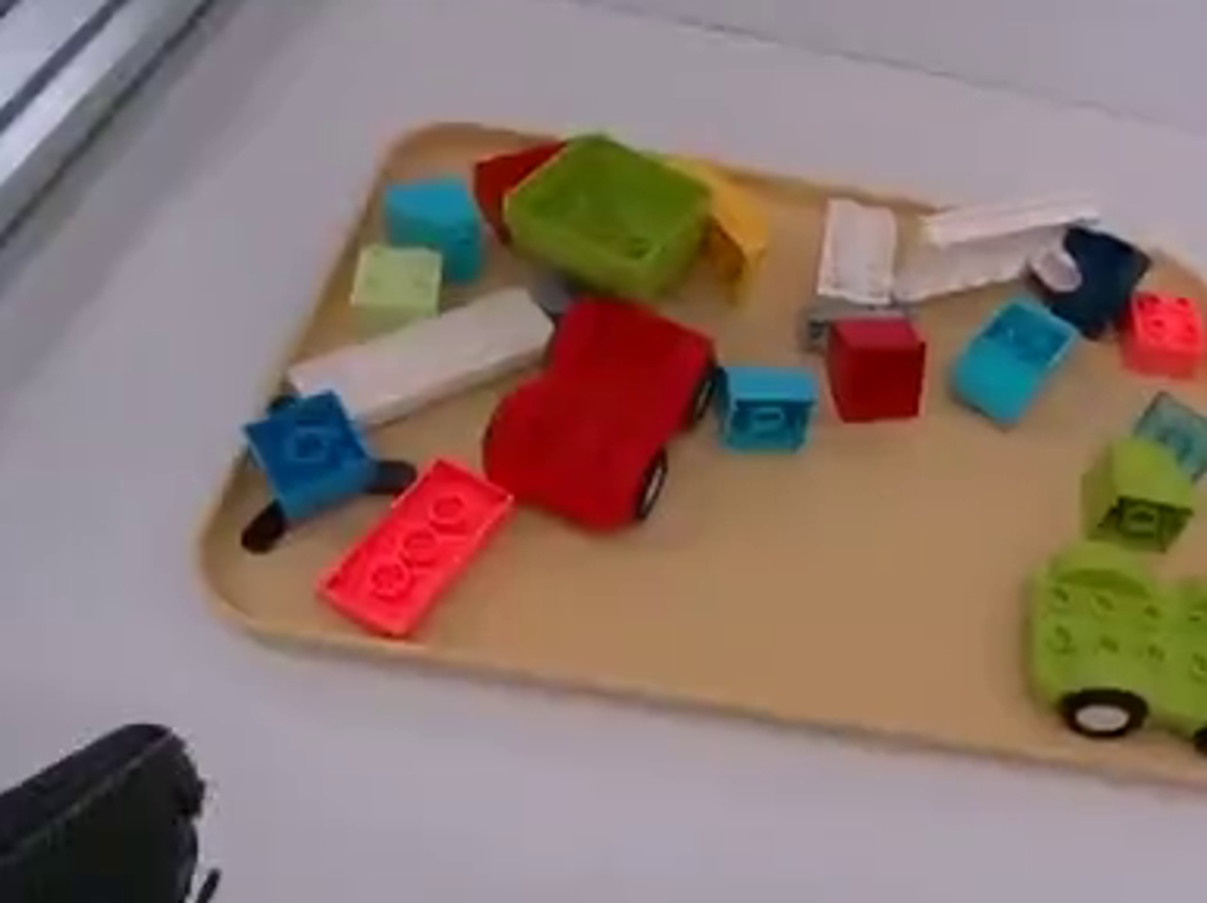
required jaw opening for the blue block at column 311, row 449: 0.032 metres
